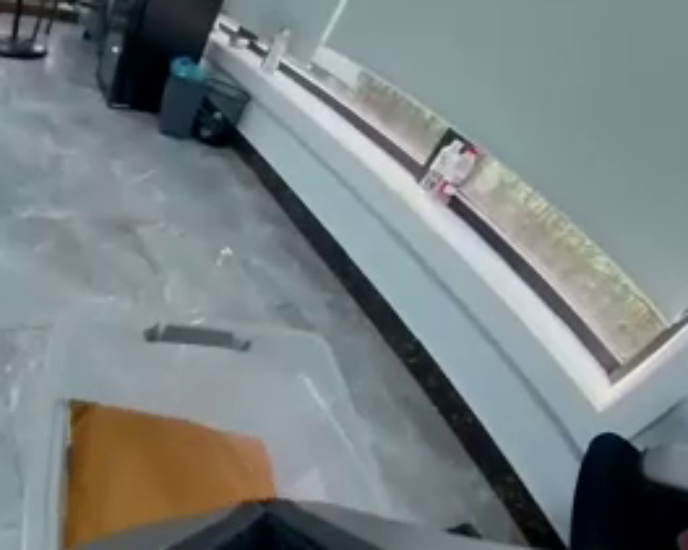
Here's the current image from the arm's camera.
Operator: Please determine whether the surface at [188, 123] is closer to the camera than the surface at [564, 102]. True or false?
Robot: False.
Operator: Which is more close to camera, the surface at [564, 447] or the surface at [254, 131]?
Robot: The surface at [564, 447] is the nearer one.
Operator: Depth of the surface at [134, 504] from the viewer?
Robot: It's roughly 0.397 m from the lens.
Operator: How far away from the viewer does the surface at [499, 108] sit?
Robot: Close to 1.165 m.
